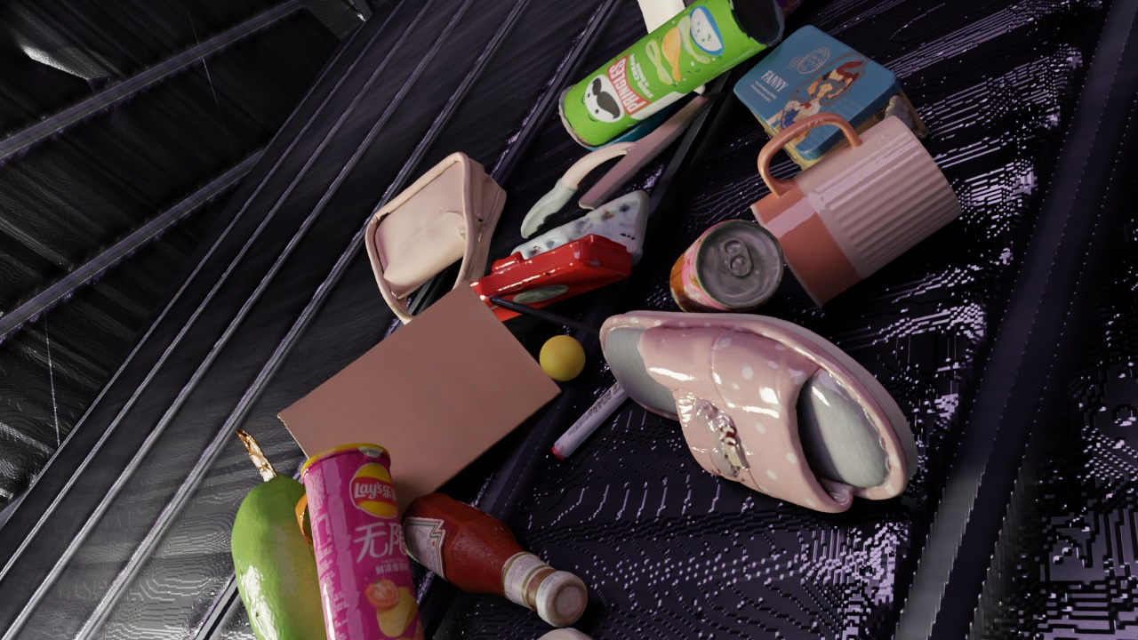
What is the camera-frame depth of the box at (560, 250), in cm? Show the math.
Edge pixels: (476, 293), (648, 210)
Actual size across the line of sight ≈ 18.7 cm
Size in the image = √((648 − 476)² + (293 − 210)²) = 191 px
Focal length ≈ 820 px
Depth = focal length × actual size ÷ size in the image = 820 × 18.7 ÷ 191 = 80.3 cm
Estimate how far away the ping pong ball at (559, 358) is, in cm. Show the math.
Edge pixels: (538, 358), (585, 358)
Actual size across the line of sight ≈ 4.1 cm
Size in the image = 585 − 538 = 47 px
Depth = focal length × actual size ÷ size in the image = 820 × 4.1 ÷ 47 = 71.5 cm
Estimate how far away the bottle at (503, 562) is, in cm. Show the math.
Edge pixels: (404, 513), (582, 614)
Actual size across the line of sight ≈ 15.2 cm
Size in the image = √((582 − 404)² + (614 − 513)²) = 205 px
Depth = focal length × actual size ÷ size in the image = 820 × 15.2 ÷ 205 = 60.8 cm
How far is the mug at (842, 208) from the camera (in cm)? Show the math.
Edge pixels: (775, 236), (919, 140)
Actual size across the line of sight ≈ 11.4 cm
Size in the image = √((919 − 775)² + (236 − 140)²) = 173 px
Depth = focal length × actual size ÷ size in the image = 820 × 11.4 ÷ 173 = 54.0 cm
